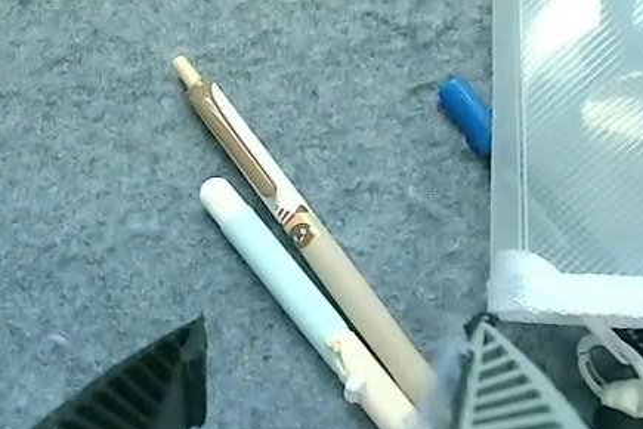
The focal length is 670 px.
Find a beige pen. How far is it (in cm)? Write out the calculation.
Pixel: (321, 250)
Edges: (177, 57), (425, 392)
Apparent size = √((425 - 177)² + (392 - 57)²) = 417 px
Physical size ≈ 13.2 cm
Depth = focal length × physical size / apparent size = 670 × 13.2 / 417 = 21.2 cm
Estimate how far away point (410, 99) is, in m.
0.21
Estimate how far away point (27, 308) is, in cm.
22.6
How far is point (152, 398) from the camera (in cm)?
10.6
